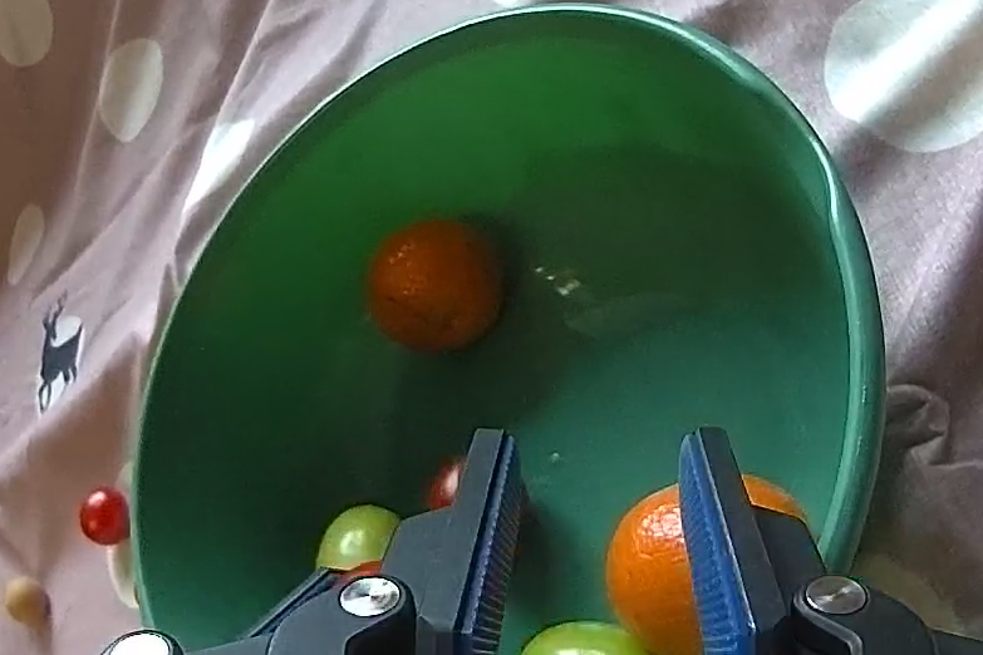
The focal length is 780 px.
Could you tell me how far apart the dark red tomato at pixel <102, 516> and the orange fruit at pixel <429, 282> really are?

23 cm

Determine the physical width of the orange fruit at pixel <429, 282>.

4 cm

Please report the distance between the lens and the orange fruit at pixel <429, 282>.

23 cm

Between the green bowl and the dark red tomato at pixel <102, 516>, which is nearer the lens?

The green bowl

